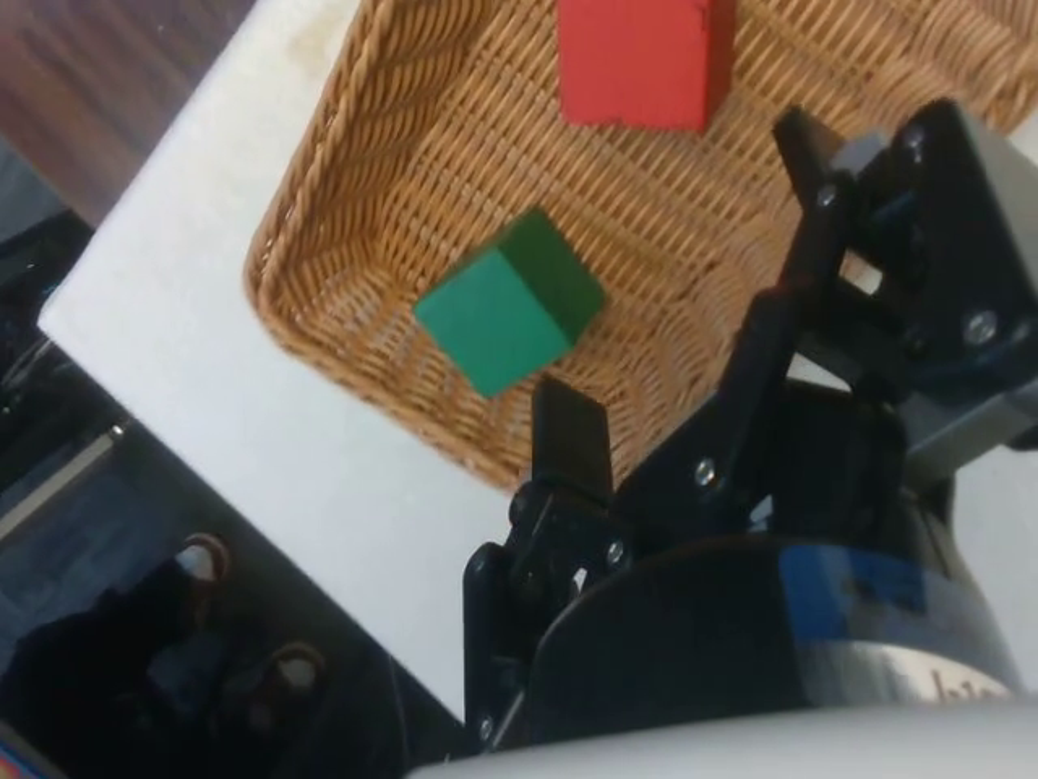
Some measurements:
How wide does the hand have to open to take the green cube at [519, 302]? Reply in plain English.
In reality, the green cube at [519, 302] is 6.5 centimeters wide.
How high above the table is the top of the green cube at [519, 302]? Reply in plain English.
The top of the green cube at [519, 302] is 6.8 centimeters above the table.
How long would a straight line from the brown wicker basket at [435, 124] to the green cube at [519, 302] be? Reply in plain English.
The 3D distance between the brown wicker basket at [435, 124] and the green cube at [519, 302] comes to 8.9 centimeters.
